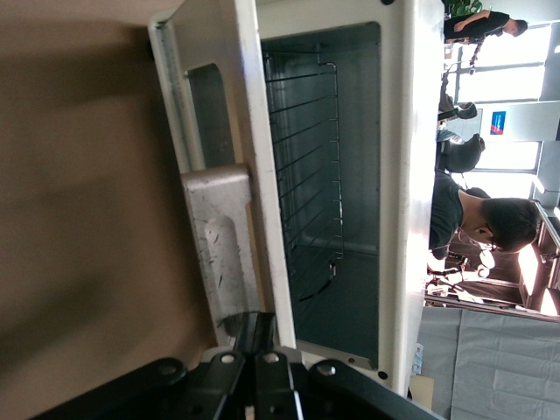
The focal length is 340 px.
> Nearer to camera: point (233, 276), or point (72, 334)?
point (233, 276)
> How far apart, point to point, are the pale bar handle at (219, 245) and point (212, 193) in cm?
2.7
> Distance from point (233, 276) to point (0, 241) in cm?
14.0
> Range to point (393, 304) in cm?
23.0
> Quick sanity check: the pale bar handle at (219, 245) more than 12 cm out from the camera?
yes
